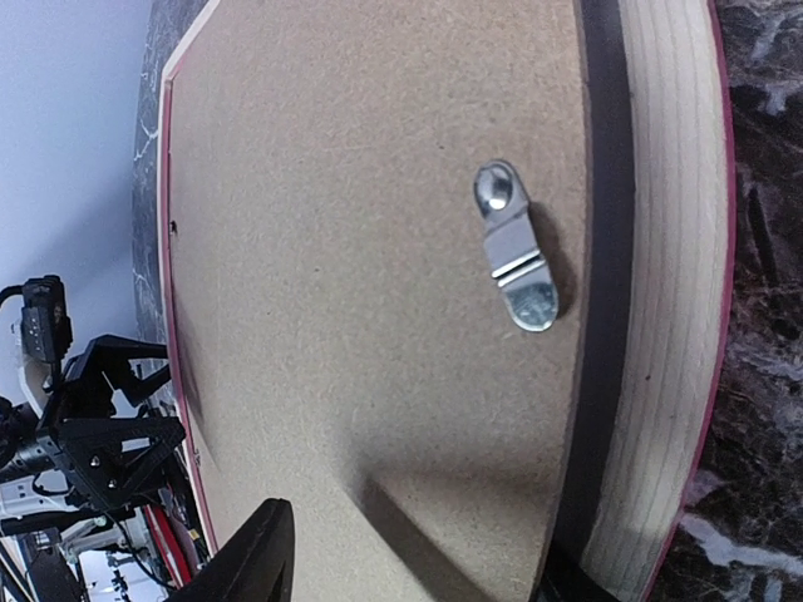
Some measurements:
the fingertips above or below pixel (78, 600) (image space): Above
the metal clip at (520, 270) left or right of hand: Right
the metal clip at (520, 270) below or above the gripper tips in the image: Above
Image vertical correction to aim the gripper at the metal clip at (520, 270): Up
